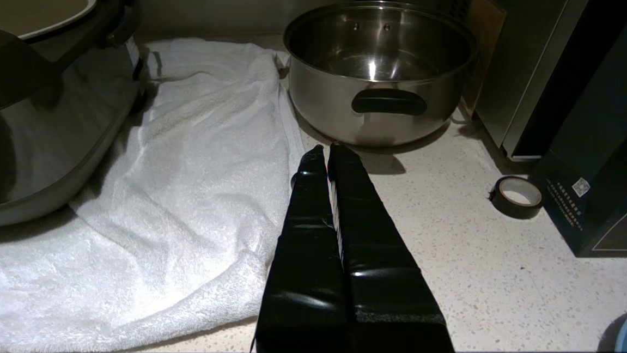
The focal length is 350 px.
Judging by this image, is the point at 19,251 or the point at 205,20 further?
the point at 205,20

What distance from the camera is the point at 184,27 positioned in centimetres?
68.2

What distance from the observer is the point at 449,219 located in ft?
1.303

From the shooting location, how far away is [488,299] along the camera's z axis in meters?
0.335

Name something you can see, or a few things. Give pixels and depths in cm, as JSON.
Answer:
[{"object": "dark box", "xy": [600, 153], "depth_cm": 34.4}]

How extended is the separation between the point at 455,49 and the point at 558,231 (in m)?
0.269

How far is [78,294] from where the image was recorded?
12.68 inches

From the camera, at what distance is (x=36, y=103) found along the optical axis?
0.300 m

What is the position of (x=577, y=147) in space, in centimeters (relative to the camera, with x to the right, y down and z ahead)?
(27.2, -3.0, 36.9)

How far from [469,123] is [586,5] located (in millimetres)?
222

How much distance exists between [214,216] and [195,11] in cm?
47.1

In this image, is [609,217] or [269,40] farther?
[269,40]

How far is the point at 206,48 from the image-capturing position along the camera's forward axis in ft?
2.028

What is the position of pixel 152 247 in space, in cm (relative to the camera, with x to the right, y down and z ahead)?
(-16.5, 7.3, 35.4)

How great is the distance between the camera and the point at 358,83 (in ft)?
1.270

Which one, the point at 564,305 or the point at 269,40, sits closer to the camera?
the point at 564,305

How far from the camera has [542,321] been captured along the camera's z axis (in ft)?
1.055

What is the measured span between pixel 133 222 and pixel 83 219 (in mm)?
56
